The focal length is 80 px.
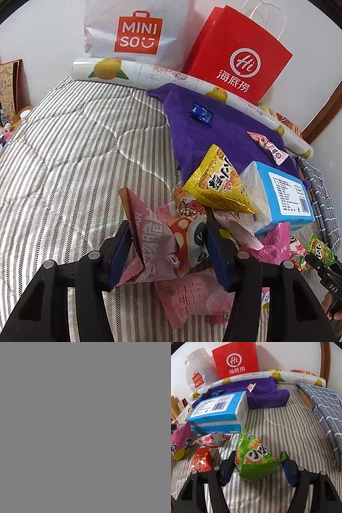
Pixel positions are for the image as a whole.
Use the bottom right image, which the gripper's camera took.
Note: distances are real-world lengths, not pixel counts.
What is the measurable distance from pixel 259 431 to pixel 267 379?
0.912ft

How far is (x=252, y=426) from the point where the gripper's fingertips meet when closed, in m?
0.072

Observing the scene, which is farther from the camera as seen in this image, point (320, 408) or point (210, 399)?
point (210, 399)

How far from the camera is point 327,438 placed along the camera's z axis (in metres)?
0.128

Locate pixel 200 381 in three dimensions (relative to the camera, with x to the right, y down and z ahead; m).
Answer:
(-0.350, -0.290, 0.349)

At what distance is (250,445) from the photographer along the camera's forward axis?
0.099 m

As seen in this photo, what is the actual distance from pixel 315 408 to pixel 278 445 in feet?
0.534

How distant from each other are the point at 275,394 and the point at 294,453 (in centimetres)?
14.6

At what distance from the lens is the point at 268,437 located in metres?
0.156

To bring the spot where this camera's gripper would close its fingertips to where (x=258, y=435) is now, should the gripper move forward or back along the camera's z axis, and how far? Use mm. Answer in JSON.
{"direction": "forward", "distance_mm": 35}

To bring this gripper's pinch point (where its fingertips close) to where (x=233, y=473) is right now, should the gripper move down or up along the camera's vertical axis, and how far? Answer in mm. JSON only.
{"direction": "down", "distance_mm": 33}

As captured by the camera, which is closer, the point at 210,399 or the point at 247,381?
the point at 210,399

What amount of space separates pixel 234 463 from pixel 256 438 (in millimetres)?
44

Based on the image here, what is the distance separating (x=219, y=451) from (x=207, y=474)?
0.283 ft

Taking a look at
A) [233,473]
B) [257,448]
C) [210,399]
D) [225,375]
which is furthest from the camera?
[225,375]

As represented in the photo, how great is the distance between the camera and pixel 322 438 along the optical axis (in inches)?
5.22

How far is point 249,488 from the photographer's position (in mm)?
97

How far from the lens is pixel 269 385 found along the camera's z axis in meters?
0.283

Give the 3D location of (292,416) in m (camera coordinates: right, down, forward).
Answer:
(0.090, -0.028, 0.188)

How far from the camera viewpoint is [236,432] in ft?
0.550

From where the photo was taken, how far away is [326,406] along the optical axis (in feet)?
0.485

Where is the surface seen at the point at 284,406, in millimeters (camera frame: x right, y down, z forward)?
(78, -59, 217)

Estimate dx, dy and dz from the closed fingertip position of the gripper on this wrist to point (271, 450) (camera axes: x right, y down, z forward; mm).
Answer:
(21, -2, 9)

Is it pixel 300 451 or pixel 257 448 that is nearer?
pixel 257 448

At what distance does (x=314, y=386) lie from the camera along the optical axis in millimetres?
245

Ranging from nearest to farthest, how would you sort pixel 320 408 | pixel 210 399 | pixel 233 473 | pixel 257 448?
pixel 257 448 → pixel 233 473 → pixel 320 408 → pixel 210 399

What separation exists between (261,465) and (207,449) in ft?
0.367
